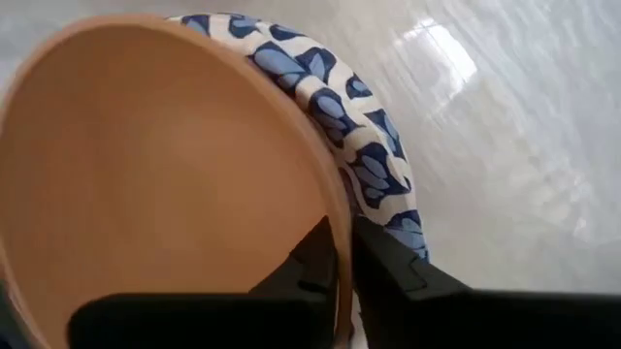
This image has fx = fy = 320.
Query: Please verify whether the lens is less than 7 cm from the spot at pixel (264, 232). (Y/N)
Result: N
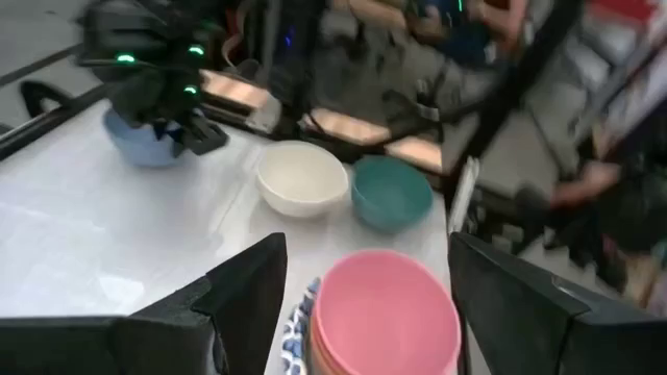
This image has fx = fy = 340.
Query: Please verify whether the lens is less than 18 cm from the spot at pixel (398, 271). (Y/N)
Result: N
